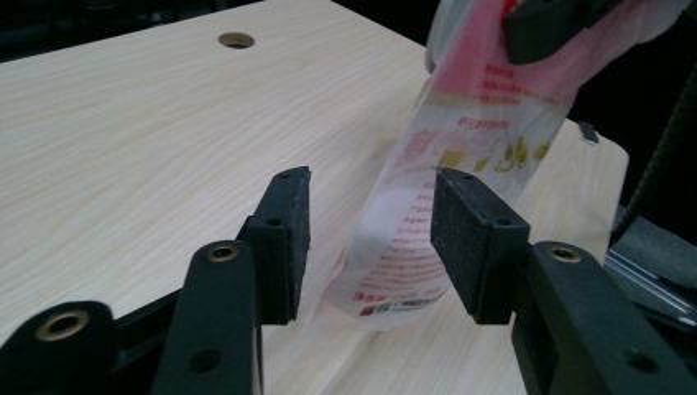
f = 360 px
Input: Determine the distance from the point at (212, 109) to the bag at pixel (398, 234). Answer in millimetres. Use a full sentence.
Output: In the real scene, the point at (212, 109) and the bag at pixel (398, 234) are separated by 303 mm, point to point.
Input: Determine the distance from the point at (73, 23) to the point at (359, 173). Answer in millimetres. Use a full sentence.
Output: In the real scene, the point at (73, 23) and the point at (359, 173) are separated by 1222 mm, point to point.
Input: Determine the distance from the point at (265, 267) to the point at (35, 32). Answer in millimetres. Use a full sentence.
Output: In the real scene, the point at (265, 267) and the point at (35, 32) are separated by 1952 mm, point to point.
